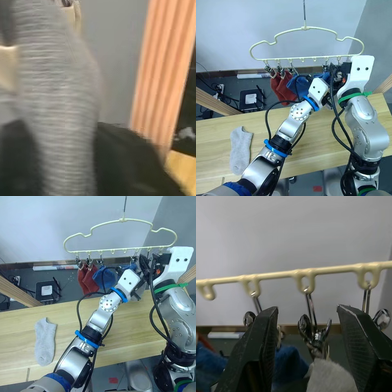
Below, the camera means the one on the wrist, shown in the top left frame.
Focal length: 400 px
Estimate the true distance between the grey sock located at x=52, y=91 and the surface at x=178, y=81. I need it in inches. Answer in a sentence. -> Going straight from the grey sock located at x=52, y=91 to the surface at x=178, y=81 covers 15.6 inches.
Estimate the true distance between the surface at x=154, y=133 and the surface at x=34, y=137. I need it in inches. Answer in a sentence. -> Going straight from the surface at x=154, y=133 to the surface at x=34, y=137 covers 16.9 inches.
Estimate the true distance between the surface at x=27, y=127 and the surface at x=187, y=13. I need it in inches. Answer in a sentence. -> Going straight from the surface at x=27, y=127 to the surface at x=187, y=13 covers 14.8 inches.
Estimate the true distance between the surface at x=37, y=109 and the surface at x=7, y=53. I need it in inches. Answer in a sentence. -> Going straight from the surface at x=37, y=109 to the surface at x=7, y=53 covers 0.7 inches.
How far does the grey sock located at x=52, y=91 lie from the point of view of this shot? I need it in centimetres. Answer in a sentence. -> Measured from the camera, the grey sock located at x=52, y=91 is 8.6 centimetres away.
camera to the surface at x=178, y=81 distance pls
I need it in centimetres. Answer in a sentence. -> The z-distance from the camera to the surface at x=178, y=81 is 46.9 centimetres.
